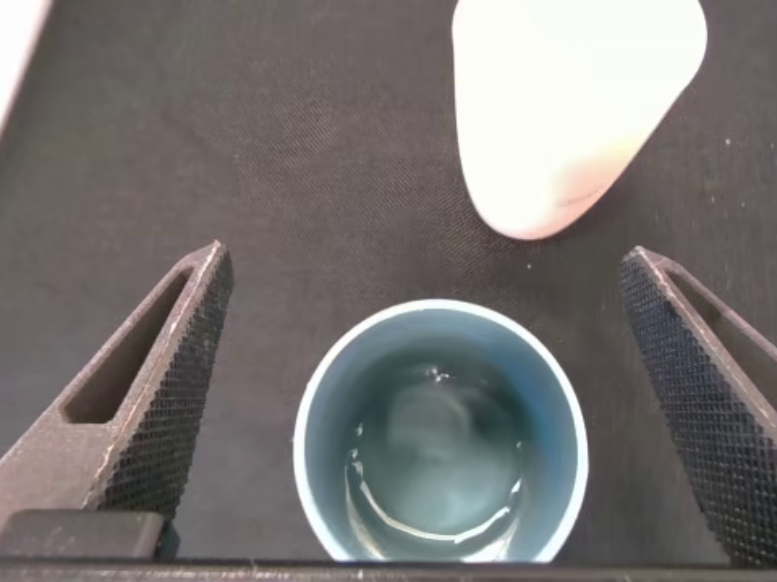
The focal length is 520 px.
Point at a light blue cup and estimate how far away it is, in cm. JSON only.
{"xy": [442, 445], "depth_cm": 21.6}
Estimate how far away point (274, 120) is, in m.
0.30
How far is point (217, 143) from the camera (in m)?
0.30
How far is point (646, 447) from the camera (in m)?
0.21
